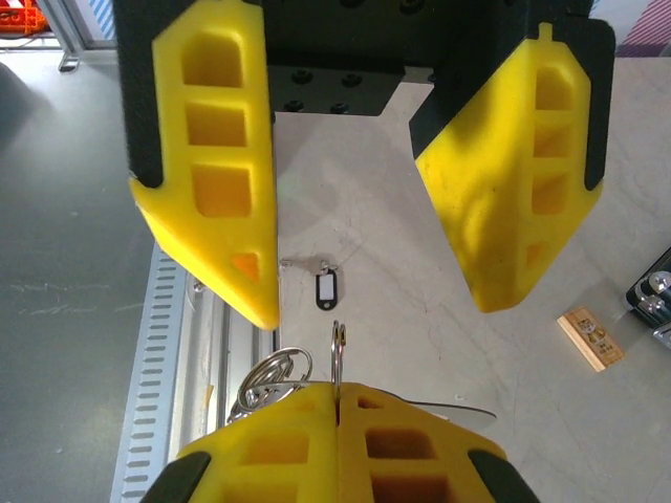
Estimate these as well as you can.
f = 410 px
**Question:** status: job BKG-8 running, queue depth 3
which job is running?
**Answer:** BKG-8

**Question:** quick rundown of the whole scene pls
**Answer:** Yellow ribbed gripper fingers on black mounts sit above a pale grey surface, with a metal rail on the left. A black key tag with a white label lies near the middle, and some metal rings are bunched up by the rail. Over on the right there's a small wooden block with dark markings, next to a dark holder with shiny metal parts.

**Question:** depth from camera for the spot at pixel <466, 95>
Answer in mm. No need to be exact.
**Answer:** It's about 118 millimeters away.

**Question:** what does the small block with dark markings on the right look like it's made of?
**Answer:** Wood, by the look of it

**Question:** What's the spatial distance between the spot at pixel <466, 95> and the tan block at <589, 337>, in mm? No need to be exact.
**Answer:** It's about 379 millimeters.

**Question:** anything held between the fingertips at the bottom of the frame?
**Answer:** Looks like a thin metal ring

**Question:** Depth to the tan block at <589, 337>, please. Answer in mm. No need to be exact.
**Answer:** 401 millimeters, roughly.

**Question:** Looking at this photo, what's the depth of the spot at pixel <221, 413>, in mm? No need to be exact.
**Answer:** 366 millimeters from the camera.

